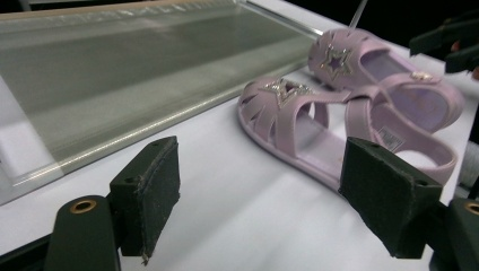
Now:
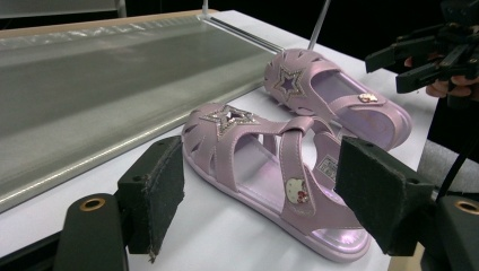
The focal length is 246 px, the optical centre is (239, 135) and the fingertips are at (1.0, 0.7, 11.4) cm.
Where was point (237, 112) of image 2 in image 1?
[295, 84]
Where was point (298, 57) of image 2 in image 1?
[347, 36]
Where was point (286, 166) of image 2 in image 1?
[352, 132]
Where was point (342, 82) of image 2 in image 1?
[391, 62]
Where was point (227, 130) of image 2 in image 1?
[288, 100]
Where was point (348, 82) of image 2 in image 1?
[397, 62]
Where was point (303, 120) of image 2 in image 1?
[369, 88]
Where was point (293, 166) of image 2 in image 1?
[359, 131]
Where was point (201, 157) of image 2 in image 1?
[261, 125]
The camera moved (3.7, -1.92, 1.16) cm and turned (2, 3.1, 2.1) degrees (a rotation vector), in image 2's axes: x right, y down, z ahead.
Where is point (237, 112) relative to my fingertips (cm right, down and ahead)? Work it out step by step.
Same point in image 1: (295, 84)
Lens distortion: small
Without the rotation = (295, 84) rotated by (-2, -3.1, -2.1) degrees = (279, 92)
Disparity in x = 279 - 237 = 42 px
Pixels from centre = 279 - 239 = 40 px
Depth = (focal length * move right - pixels from centre * move ahead) / disparity = (246 * 3.7 - 40 * 1.16) / 42 = (910.2 - 46.4) / 42 = 863.8 / 42 = 20.6 cm
Right of the camera = (x - centre x) * depth / focal length = (237 - 239) * 20.6 / 246 = -0.2 cm
Down from the camera = (y - centre y) * depth / focal length = (112 - 135) * 20.6 / 246 = -1.9 cm
From the fingertips = (right, down, depth) - fingertips = (-0.2, -1.9, 20.6) - (1.0, 0.7, 11.4) = (-1.2, -2.6, 9.2) cm
Is that point where the fingertips would close? no
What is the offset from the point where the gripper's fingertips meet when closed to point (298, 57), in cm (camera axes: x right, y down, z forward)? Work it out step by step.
Same point in image 1: (347, 36)
Lens distortion: small
Without the rotation = (347, 36) rotated by (-2, -3.1, -2.1) degrees = (327, 44)
Disparity in x = 327 - 298 = 29 px
Pixels from centre = 327 - 239 = 88 px
Depth = (focal length * move right - pixels from centre * move ahead) / disparity = (246 * 3.7 - 88 * 1.16) / 29 = (910.2 - 102.08) / 29 = 808.12 / 29 = 27.9 cm
Right of the camera ~ 6.7 cm
Down from the camera ~ -9.0 cm
From the fingertips = (right, down, depth) - fingertips = (6.7, -9.0, 27.9) - (1.0, 0.7, 11.4) = (5.7, -9.7, 16.5) cm
Is that point where the fingertips would close? no
